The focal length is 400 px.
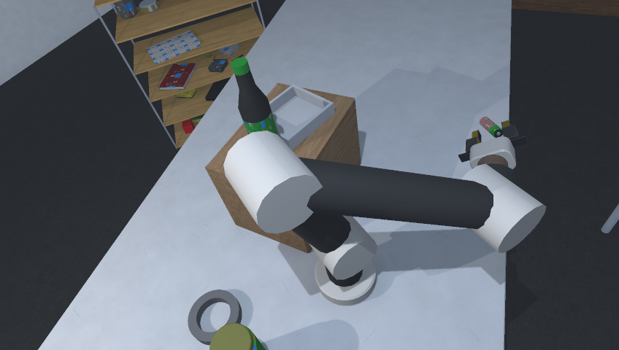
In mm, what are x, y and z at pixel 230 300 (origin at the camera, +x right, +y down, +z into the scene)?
(-175, 276, 874)

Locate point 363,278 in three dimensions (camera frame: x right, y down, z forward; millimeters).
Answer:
(116, 222, 844)

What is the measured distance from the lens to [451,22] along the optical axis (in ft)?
4.912

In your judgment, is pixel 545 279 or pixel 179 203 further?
pixel 545 279

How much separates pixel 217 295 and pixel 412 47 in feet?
3.547

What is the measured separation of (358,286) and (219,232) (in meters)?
0.401

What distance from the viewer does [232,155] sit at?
0.558 m

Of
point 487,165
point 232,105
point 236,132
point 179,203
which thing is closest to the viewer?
point 487,165

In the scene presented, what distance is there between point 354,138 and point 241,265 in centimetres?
42.1

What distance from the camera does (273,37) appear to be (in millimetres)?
1642

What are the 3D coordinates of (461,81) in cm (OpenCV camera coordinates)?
(48.7, -30.0, 126.7)

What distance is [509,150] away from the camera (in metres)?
0.720

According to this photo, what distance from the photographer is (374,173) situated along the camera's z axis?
22.90 inches

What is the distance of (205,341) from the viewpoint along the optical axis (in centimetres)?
82.2

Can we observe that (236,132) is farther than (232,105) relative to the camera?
No

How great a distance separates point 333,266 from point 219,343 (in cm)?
24.0

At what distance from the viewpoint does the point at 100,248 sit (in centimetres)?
187.1

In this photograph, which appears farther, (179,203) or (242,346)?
(179,203)

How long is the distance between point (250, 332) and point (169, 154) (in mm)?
1711

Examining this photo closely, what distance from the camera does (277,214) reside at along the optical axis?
53.1 centimetres

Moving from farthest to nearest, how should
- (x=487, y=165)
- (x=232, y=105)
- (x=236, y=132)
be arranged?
(x=232, y=105), (x=236, y=132), (x=487, y=165)

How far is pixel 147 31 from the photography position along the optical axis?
69.97 inches

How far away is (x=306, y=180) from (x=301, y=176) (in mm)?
14
